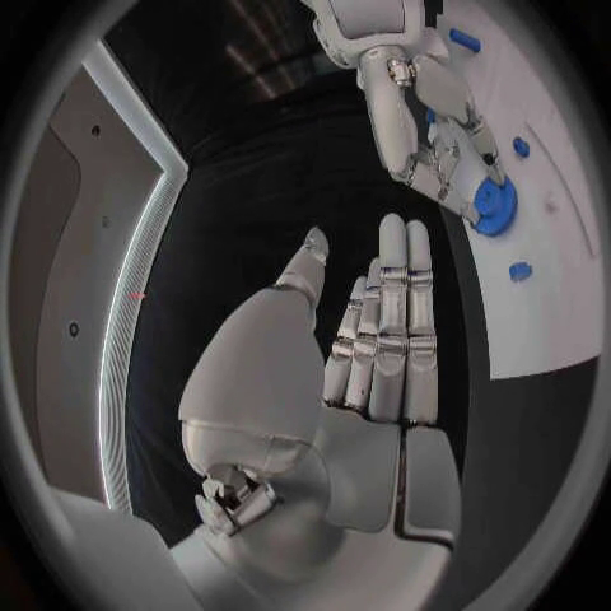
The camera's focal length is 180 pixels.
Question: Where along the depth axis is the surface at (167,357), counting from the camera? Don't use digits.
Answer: sixty-six centimetres

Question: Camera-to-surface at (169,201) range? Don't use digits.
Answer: one hundred centimetres

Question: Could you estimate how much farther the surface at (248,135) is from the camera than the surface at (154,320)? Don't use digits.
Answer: thirty-nine centimetres

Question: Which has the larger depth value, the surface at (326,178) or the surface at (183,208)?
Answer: the surface at (183,208)

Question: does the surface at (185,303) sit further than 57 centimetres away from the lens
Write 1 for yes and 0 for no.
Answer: 1

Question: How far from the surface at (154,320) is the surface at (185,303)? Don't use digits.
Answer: twenty-five centimetres

